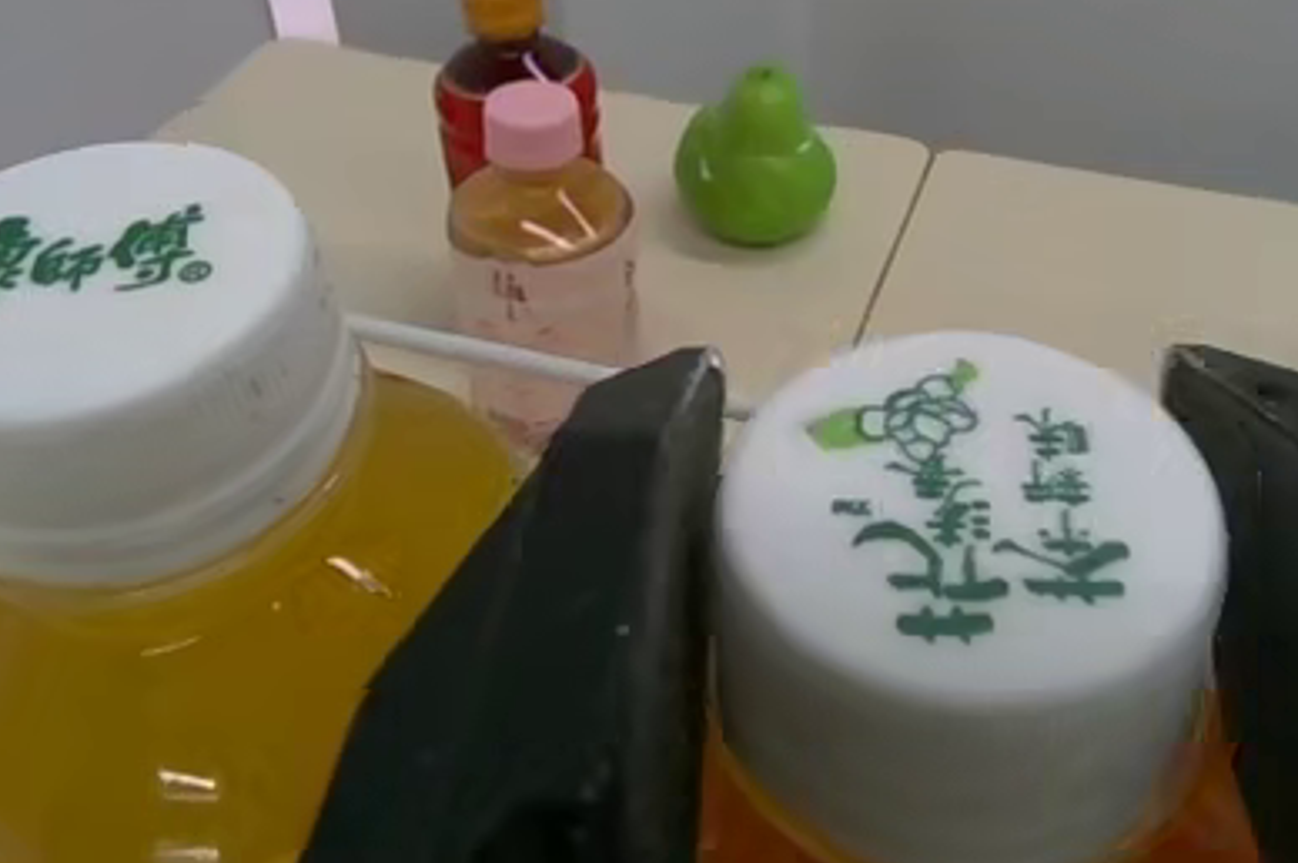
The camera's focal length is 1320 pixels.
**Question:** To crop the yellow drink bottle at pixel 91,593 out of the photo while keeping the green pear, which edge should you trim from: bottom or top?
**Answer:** bottom

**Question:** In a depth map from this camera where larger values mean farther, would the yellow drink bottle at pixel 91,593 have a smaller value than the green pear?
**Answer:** yes

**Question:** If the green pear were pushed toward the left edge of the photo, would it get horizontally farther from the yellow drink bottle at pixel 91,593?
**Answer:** no

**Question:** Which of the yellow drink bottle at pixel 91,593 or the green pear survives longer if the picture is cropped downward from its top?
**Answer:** the yellow drink bottle

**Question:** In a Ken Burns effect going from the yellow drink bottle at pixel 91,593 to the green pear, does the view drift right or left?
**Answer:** right

